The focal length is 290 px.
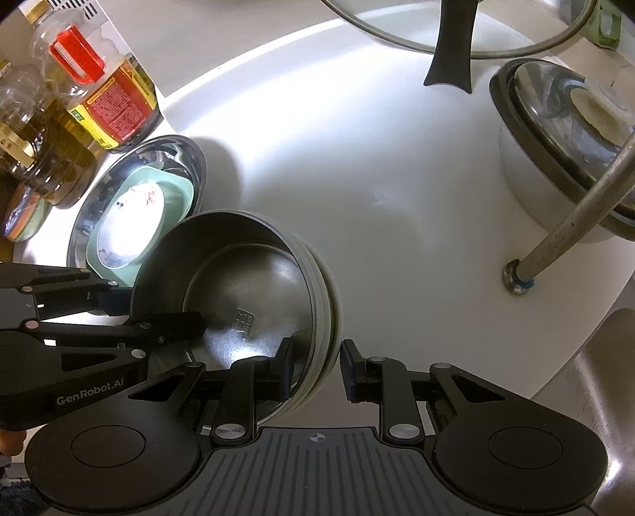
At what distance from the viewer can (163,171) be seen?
309 millimetres

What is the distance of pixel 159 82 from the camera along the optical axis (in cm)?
27.7

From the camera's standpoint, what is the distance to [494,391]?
66mm

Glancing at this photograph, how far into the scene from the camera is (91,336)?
0.335 ft

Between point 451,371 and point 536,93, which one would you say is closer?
point 451,371

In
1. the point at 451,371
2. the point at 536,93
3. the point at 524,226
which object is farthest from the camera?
the point at 524,226

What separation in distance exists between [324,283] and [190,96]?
0.33 metres

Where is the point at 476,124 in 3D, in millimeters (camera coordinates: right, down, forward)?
(187, -170, 271)

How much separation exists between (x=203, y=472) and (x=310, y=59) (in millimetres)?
450

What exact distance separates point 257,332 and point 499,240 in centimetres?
21.9

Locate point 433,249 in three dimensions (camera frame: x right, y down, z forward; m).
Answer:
(0.104, -0.022, 0.241)

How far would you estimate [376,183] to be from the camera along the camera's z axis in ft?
0.89

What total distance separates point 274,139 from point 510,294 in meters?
0.29

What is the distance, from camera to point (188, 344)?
16.8 cm

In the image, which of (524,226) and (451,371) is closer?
(451,371)

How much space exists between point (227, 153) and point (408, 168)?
20.1 cm

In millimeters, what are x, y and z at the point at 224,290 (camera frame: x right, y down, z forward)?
(-52, 9, 172)

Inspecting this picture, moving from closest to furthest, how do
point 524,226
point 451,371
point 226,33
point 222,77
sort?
point 451,371
point 524,226
point 226,33
point 222,77

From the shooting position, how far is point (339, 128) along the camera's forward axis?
30.0cm

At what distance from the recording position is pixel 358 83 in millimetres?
319

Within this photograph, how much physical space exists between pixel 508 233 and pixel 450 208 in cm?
6.1

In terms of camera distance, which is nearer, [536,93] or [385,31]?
[536,93]

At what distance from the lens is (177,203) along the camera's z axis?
0.942 ft
